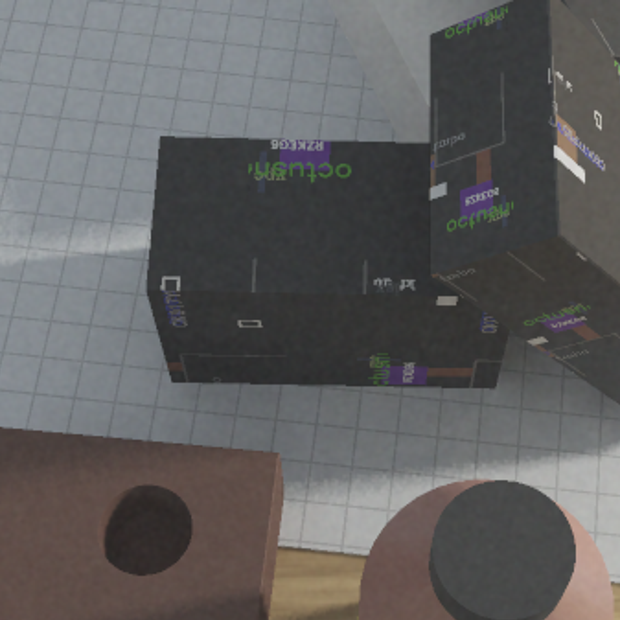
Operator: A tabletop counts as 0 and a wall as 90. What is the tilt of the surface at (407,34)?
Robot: roughly 0°
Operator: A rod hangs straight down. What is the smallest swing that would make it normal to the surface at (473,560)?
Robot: roughly 0°
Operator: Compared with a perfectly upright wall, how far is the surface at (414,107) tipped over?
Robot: roughly 0°
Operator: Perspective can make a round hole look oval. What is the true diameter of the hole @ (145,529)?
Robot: roughly 1.0 inches
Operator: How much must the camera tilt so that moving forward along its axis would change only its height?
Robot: roughly 26°
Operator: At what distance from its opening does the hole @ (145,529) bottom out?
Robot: roughly 0.9 inches
